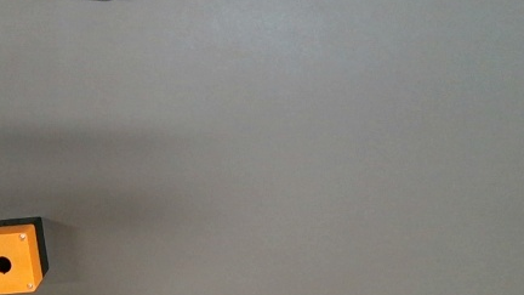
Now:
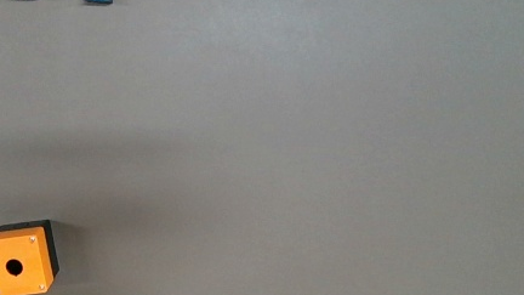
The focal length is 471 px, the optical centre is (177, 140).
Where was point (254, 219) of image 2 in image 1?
[249, 224]
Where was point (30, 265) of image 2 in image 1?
[19, 263]
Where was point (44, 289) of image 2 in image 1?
[32, 288]
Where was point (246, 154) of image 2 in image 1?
[245, 158]
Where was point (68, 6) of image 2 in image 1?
[68, 0]
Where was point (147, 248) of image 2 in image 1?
[139, 249]
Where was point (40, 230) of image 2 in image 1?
[31, 227]
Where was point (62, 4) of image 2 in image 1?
out of view
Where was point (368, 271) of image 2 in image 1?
[363, 281]
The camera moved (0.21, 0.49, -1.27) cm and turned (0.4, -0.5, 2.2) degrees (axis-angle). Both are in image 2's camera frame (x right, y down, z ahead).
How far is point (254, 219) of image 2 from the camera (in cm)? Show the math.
Same point in image 1: (249, 224)
Lens distortion: small
With the camera's turn undone = (249, 224) rotated by (-0.4, 0.5, -2.2) degrees = (257, 225)
Parallax in y = 225 - 219 = 6 px, too small to triangulate
Estimated depth ≈ 64.4 cm
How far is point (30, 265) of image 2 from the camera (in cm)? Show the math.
Same point in image 1: (19, 263)
Lens distortion: small
With the camera's turn undone = (19, 263) rotated by (-0.4, 0.5, -2.2) degrees = (28, 272)
Parallax in y = 272 - 265 = 7 px, too small to triangulate
Estimated depth ≈ 59.0 cm
